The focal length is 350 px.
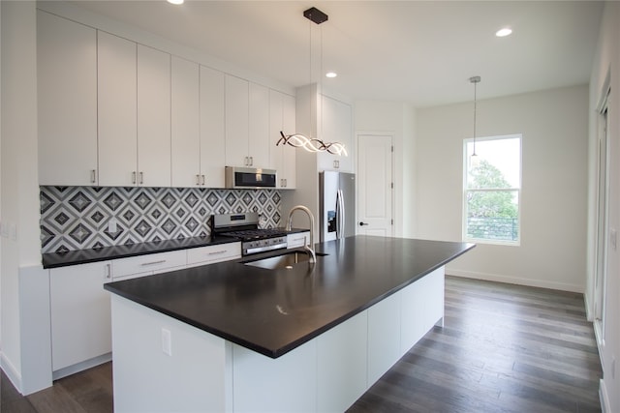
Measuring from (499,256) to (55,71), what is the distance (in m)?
5.78

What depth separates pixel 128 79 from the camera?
3.02 metres

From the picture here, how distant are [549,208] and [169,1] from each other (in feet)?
17.2

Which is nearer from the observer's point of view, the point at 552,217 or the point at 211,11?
the point at 211,11

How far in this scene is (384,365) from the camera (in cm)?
249

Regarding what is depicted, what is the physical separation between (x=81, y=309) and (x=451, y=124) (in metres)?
5.46

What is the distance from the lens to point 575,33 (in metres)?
3.11

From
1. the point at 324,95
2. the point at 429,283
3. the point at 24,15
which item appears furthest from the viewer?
the point at 324,95

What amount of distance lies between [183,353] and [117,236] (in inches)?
86.1

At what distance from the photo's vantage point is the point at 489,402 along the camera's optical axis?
7.47 ft

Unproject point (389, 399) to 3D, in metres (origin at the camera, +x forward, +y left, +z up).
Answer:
(2.30, -0.53, -1.27)

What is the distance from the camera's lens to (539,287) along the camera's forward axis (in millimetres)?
4977

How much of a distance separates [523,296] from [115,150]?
5008 mm

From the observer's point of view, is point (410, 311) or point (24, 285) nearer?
point (24, 285)

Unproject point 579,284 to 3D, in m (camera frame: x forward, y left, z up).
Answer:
(4.72, -3.64, -1.06)

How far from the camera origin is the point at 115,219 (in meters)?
3.21

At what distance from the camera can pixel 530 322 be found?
367 centimetres

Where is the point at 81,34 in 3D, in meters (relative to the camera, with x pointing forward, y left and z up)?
(2.72, 1.78, 1.34)

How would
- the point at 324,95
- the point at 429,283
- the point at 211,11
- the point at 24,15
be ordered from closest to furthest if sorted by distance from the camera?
the point at 24,15 < the point at 211,11 < the point at 429,283 < the point at 324,95

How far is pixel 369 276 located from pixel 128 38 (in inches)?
112

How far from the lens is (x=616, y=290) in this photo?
71.4 inches

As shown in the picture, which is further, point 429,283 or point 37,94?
point 429,283

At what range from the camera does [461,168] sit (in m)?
5.62
